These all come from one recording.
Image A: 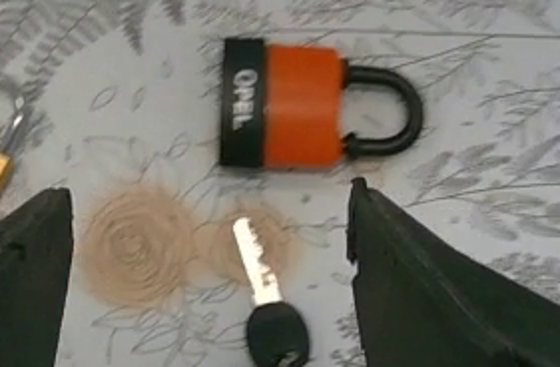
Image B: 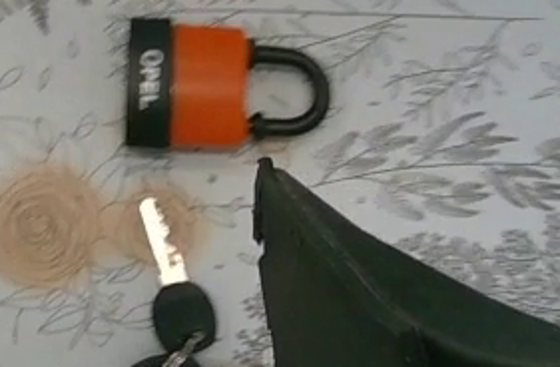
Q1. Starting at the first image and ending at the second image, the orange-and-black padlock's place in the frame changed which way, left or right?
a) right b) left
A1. b) left

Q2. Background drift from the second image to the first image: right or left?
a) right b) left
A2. a) right

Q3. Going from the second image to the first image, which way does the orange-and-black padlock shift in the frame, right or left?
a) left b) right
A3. b) right

